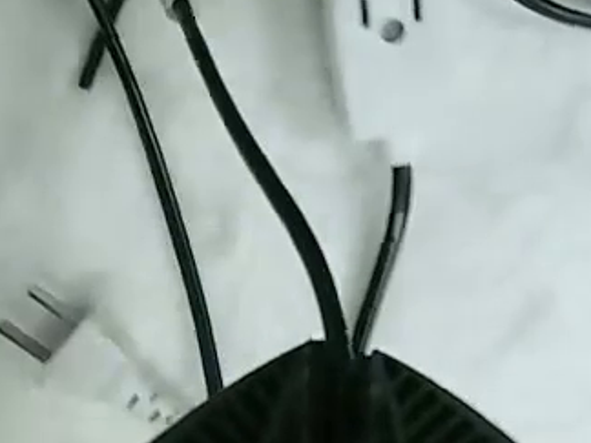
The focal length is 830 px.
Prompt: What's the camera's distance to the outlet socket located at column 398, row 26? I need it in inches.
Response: 7.5 inches, roughly.

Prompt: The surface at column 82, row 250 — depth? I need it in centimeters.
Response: It's about 21.9 centimeters away.

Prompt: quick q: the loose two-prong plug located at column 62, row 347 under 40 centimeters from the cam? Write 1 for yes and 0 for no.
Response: 1

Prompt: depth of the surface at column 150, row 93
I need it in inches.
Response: I'd say 8.4 inches.

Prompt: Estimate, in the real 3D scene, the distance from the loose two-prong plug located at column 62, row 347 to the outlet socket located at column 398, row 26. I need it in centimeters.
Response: That's roughly 11.9 centimeters.

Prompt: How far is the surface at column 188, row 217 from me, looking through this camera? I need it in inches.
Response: Depth: 8.6 inches.

